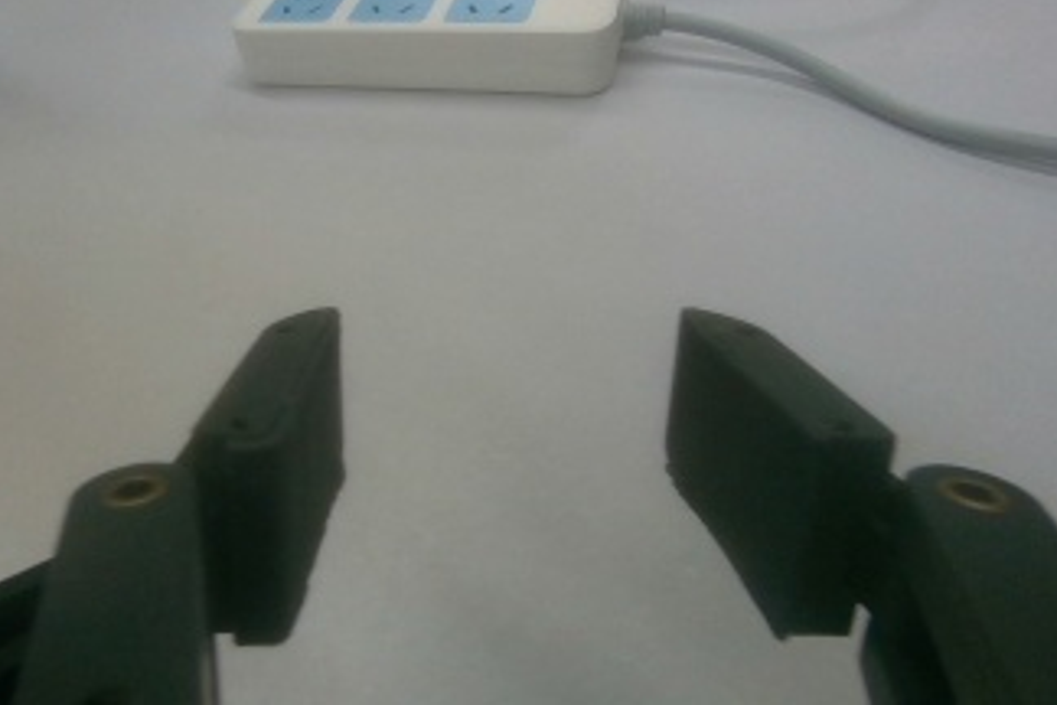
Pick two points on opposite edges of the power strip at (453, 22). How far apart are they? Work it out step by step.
Physical size ~ 16.4 cm
Endpoints: (236, 22), (621, 22)
Size in the image = 621 - 236 = 385 px
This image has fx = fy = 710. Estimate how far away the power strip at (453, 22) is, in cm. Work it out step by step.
Distance from the camera = focal length * physical size / size in the image = 710 * 16.4 / 385 = 30.2 cm
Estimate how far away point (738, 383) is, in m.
0.082
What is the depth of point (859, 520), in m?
0.070
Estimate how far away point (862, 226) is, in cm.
22.3
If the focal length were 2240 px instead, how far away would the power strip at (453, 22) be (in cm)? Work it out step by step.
Distance from the camera = focal length * physical size / size in the image = 2240 * 16.4 / 385 = 95.4 cm
